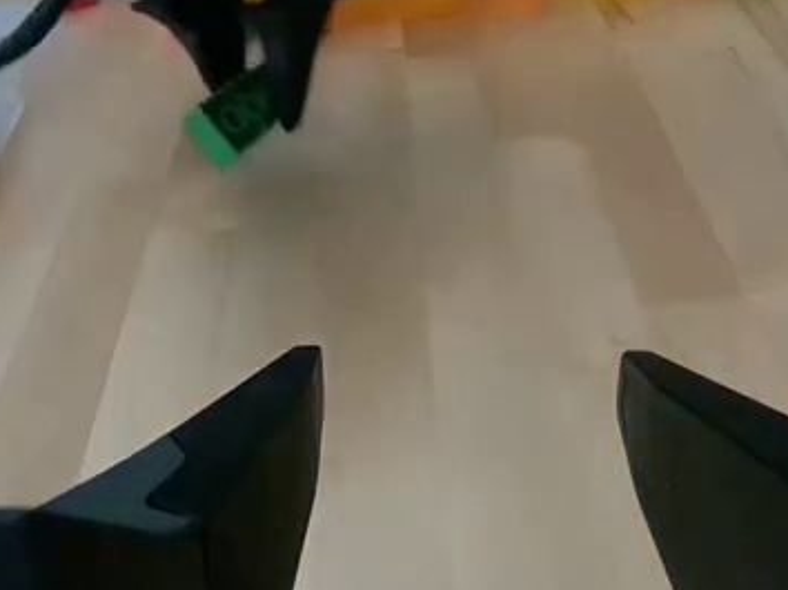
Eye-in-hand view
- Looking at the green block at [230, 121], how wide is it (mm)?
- I'd say 41 millimeters.
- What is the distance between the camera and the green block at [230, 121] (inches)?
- Roughly 14.1 inches.
